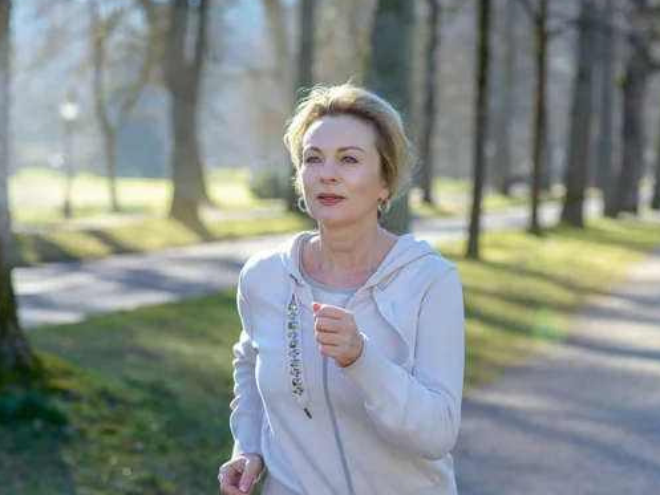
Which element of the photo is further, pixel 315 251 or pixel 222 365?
pixel 222 365

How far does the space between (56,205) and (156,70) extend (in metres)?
5.92

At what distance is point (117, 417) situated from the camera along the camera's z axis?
836 cm

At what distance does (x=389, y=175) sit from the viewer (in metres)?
3.38

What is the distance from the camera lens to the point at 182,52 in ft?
106

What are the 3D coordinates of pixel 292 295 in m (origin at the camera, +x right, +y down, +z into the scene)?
(-0.08, 0.11, 3.29)

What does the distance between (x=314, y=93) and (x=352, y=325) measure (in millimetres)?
779

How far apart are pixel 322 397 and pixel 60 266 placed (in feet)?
70.2

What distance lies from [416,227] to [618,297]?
20254mm

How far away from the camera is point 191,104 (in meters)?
32.2

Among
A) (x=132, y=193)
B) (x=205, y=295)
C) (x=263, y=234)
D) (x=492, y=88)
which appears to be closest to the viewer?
(x=205, y=295)

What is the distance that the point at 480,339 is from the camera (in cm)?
1376

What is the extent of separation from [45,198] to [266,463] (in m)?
54.3

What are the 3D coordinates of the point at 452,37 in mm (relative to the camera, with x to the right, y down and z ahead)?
(6560, -11268, 78571)

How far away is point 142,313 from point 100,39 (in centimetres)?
2789

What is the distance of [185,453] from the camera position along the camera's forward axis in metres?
7.91

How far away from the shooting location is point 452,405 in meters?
3.13

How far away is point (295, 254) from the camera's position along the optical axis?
134 inches

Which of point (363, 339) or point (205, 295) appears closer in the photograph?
point (363, 339)

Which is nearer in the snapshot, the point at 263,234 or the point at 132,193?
the point at 263,234

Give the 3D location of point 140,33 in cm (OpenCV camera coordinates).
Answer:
(-614, -691, 4712)

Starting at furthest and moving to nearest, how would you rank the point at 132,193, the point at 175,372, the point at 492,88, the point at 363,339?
the point at 492,88, the point at 132,193, the point at 175,372, the point at 363,339

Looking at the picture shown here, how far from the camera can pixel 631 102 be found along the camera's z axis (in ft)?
132
